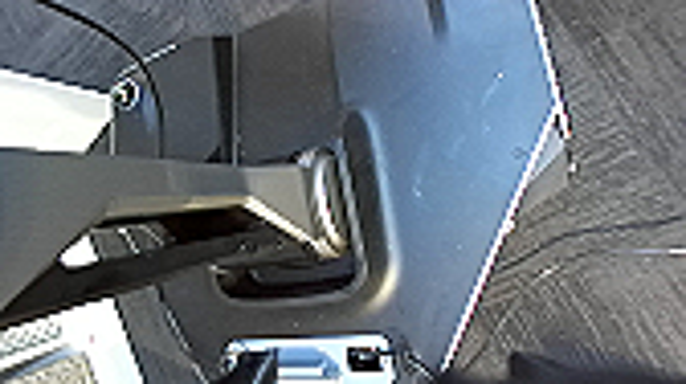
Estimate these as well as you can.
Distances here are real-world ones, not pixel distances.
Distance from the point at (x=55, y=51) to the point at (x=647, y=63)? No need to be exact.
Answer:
Approximately 146cm.
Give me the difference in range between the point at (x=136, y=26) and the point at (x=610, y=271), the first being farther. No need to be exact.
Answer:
Approximately 36cm.
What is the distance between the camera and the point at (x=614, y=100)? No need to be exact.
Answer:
Approximately 59cm.
